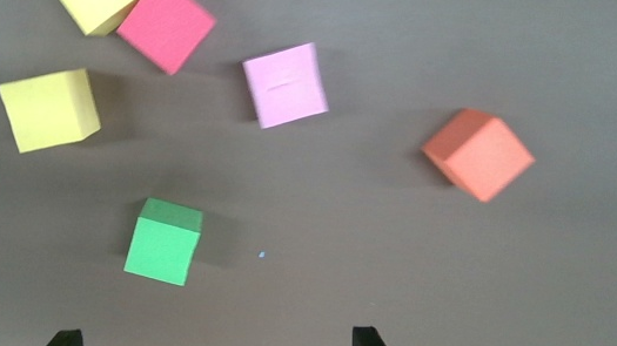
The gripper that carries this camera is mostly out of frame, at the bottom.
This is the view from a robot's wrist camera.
If the jaws kept going straight ahead, would they pass within 0.04 meters of the green foam cube? Format: JSON

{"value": false}

Along the approach direction, how far is the yellow block located at (51, 109) past the fingertips (metres)? No need to be exact. Format: JSON

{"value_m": 0.25}

Tell me which way, left or right, the TCP should go for the yellow block located at (51, 109). Format: JSON

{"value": "left"}

what correction lines the end effector up with the pink block located at (166, 25)? horizontal and vertical
In metres, please. No need to be exact. Format: JSON Use signs: + is right and down.

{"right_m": -0.06, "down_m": -0.16}

How far past the fingertips, in the pointing direction, is the green foam cube (metres)? No need to be exact. Format: JSON

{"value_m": 0.27}

In the wrist cam, what up/down offset separates the end effector's pointing axis from the yellow block located at (51, 109) (metres)? No need to be exact. Format: JSON Count down as positive.

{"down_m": -0.09}

Forward gap along the approach axis between gripper tips and the pink block located at (166, 25) (metres)? No need to be exact. Format: JSON

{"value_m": 0.24}

